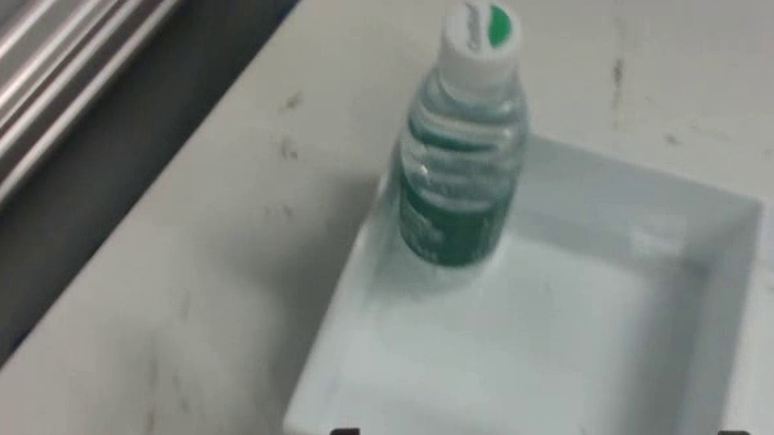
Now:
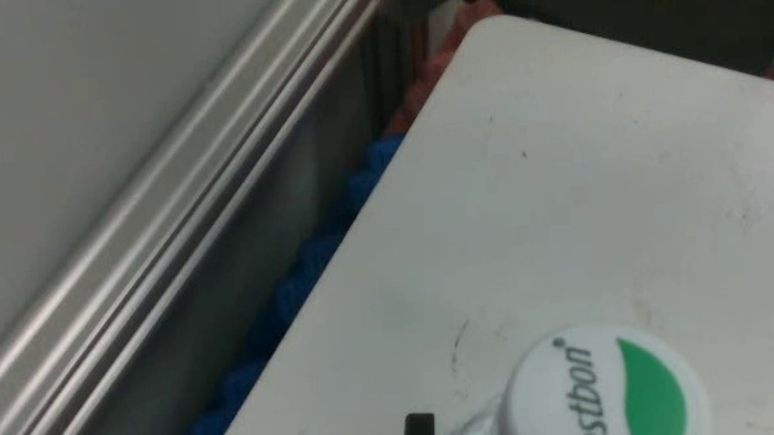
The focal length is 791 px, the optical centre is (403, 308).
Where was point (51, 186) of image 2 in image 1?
out of view
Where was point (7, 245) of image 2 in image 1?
out of view
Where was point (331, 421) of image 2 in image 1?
[330, 87]
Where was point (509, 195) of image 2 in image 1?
out of view
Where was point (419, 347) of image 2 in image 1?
[416, 36]
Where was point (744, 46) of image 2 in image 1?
out of view
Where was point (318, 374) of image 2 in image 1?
[322, 47]
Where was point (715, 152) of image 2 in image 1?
out of view
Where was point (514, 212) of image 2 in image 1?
out of view
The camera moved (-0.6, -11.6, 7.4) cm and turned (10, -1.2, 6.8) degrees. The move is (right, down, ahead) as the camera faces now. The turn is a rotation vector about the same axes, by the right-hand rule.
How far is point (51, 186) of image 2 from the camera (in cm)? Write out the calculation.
In image 1: out of view, so can't triangulate
Depth by eye ≈ 56.3 cm
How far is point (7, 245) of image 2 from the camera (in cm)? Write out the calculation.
In image 1: out of view, so can't triangulate
Depth by eye ≈ 54.2 cm
